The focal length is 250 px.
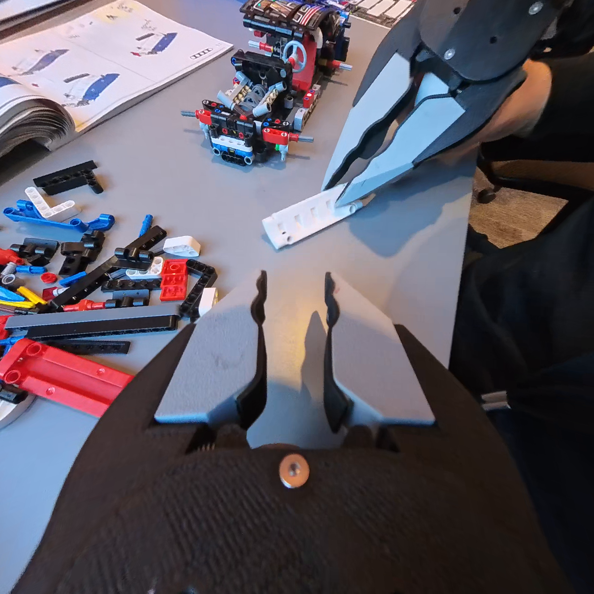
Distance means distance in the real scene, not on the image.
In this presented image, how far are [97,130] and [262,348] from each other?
0.306 m

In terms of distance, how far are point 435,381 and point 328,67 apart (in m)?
0.393

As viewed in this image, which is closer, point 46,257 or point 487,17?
point 487,17

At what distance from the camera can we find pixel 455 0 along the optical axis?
0.504 feet

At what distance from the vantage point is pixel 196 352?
0.082 m

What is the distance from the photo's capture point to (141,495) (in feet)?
0.153

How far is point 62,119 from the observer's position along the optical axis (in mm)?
225

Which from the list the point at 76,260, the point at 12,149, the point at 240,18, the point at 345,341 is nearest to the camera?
the point at 345,341

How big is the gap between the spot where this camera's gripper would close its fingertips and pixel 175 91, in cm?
29.3

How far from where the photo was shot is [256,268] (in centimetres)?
19.2

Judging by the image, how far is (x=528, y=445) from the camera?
0.149 metres

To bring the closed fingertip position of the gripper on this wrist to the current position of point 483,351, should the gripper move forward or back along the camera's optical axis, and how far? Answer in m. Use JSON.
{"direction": "forward", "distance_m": 0.030}

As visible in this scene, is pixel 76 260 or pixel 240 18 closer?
pixel 76 260

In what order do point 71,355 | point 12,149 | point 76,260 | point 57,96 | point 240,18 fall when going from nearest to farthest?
point 71,355 → point 76,260 → point 12,149 → point 57,96 → point 240,18

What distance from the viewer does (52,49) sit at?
0.962 ft

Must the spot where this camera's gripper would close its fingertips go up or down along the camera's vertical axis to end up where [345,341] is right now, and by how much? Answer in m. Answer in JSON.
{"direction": "down", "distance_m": 0.030}

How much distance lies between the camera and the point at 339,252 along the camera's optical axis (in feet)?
0.671

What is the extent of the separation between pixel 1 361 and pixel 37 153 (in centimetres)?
20.0

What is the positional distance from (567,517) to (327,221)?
22.9 centimetres

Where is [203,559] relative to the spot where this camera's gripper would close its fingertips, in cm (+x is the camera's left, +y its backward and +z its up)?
(1.5, 11.3, -5.7)

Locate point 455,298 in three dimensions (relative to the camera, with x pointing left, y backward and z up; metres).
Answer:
(-0.123, -0.193, -0.001)

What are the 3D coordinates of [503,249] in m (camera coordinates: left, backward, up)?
(-0.193, -0.233, 0.044)

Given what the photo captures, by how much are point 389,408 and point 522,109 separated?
0.270 metres

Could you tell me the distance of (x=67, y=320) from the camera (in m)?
0.156

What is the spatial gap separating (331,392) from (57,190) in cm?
27.4

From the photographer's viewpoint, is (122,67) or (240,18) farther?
(240,18)

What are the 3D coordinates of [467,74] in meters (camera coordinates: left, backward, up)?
(-0.107, -0.157, 0.140)
